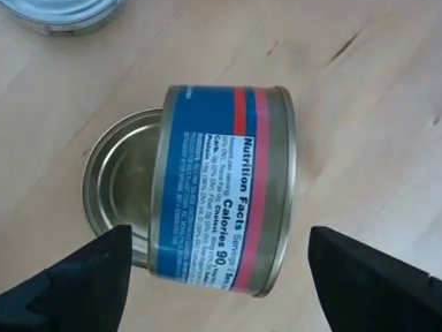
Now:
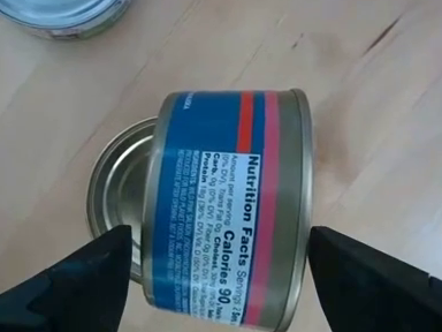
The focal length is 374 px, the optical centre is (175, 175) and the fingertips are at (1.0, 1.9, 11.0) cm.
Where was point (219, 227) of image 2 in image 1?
[219, 197]
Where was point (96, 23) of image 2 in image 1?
[92, 22]
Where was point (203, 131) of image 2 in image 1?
[204, 118]
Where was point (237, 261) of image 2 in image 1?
[234, 226]
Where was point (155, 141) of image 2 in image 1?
[162, 125]
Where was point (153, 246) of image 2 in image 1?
[162, 212]
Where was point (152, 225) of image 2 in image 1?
[161, 193]
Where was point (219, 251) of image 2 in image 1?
[218, 218]
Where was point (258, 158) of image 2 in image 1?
[252, 140]
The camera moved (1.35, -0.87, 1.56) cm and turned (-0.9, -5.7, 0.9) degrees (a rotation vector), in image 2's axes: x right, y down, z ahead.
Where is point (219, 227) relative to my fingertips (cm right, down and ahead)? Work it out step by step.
Same point in image 1: (219, 197)
Lens distortion: small
With the camera's turn undone = (219, 197) rotated by (0.9, 5.7, -0.9) degrees = (258, 190)
Shift in x = 258 - 219 = 39 px
Pixels from centre = 258 - 175 = 83 px
Depth = (focal length * move right - pixels from centre * move ahead) / shift = (374 * 1.35 - 83 * 1.56) / 39 = (504.9 - 129.48) / 39 = 375.42 / 39 = 9.6 cm
Right of the camera = (x - centre x) * depth / focal length = (219 - 175) * 9.6 / 374 = 1.1 cm
Down from the camera = (y - centre y) * depth / focal length = (227 - 175) * 9.6 / 374 = 1.3 cm
From the fingertips = (right, down, depth) - fingertips = (1.1, 1.3, 9.6) - (1.0, 1.9, 11.0) = (0.1, -0.6, -1.4) cm
Between the fingers? yes
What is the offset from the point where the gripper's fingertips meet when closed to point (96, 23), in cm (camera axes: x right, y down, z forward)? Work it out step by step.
Same point in image 1: (92, 22)
Lens distortion: small
With the camera's turn undone = (92, 22) rotated by (0.9, 5.7, -0.9) degrees = (128, 19)
Shift in x = 128 - 96 = 32 px
Pixels from centre = 128 - 175 = -47 px
Depth = (focal length * move right - pixels from centre * move ahead) / shift = (374 * 1.35 - (-47) * 1.56) / 32 = (504.9 - (-73.32)) / 32 = 578.22 / 32 = 18.1 cm
Right of the camera = (x - centre x) * depth / focal length = (96 - 175) * 18.1 / 374 = -3.8 cm
Down from the camera = (y - centre y) * depth / focal length = (23 - 175) * 18.1 / 374 = -7.4 cm
From the fingertips = (right, down, depth) - fingertips = (-3.8, -7.4, 18.1) - (1.0, 1.9, 11.0) = (-4.8, -9.3, 7.1) cm
Between the fingers? no
